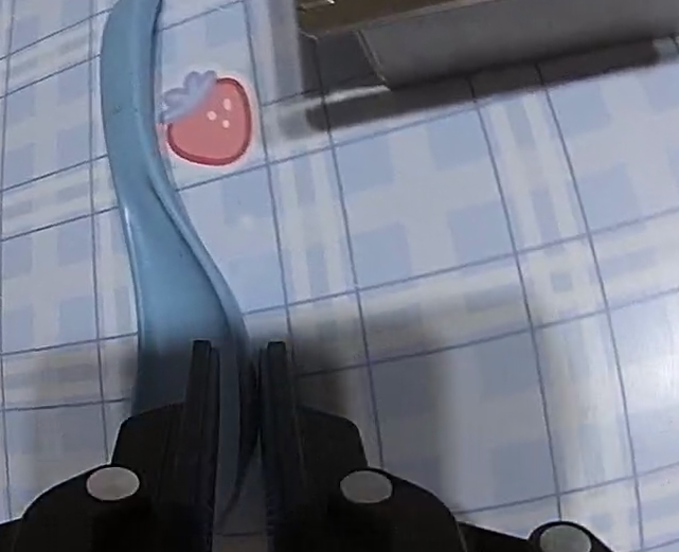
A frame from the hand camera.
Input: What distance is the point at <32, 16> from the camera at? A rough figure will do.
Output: It's 190 mm away.
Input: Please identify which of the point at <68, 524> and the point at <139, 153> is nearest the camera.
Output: The point at <68, 524> is closest.
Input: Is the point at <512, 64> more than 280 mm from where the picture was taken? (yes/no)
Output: No.
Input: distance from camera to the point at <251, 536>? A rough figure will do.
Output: The camera is 139 mm from the point at <251, 536>.
